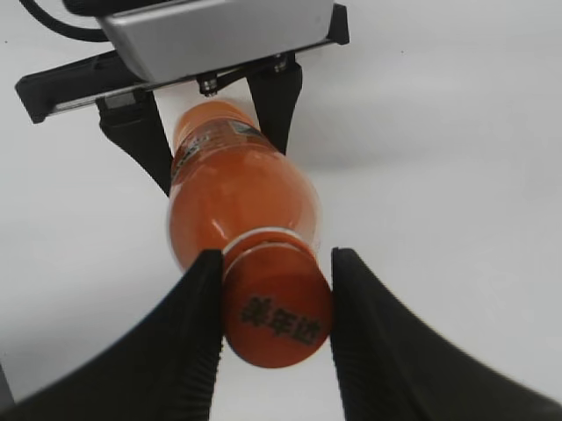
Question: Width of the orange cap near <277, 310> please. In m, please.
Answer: Approximately 0.026 meters.

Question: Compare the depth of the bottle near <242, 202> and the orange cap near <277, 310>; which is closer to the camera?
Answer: Closer: the orange cap

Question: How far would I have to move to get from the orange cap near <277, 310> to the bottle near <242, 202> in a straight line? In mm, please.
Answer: About 42 millimeters, straight-line.

